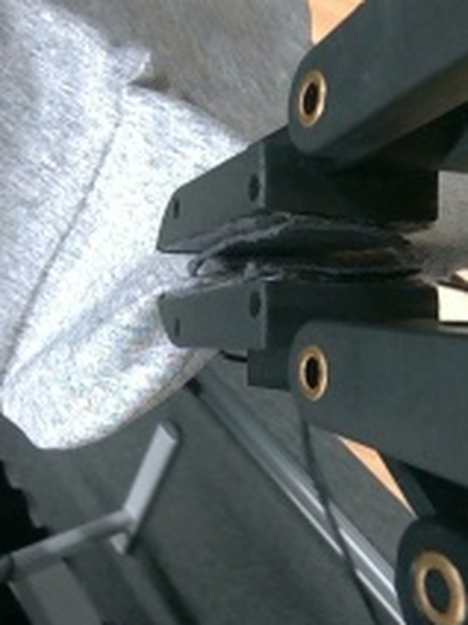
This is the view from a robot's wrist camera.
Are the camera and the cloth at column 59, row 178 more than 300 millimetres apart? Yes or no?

no

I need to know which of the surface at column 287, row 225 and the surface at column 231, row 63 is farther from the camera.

the surface at column 231, row 63

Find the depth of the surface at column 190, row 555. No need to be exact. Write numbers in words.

one thousand six hundred seventy-eight millimetres

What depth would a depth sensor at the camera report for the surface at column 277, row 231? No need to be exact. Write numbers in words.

ninety millimetres

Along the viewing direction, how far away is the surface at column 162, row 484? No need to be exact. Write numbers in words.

one thousand seven hundred twenty-five millimetres

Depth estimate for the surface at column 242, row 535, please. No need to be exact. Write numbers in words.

one thousand five hundred nineteen millimetres

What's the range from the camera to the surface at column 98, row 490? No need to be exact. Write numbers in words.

one thousand nine hundred fifty-nine millimetres

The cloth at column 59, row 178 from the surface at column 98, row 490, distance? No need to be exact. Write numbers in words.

one thousand nine hundred five millimetres

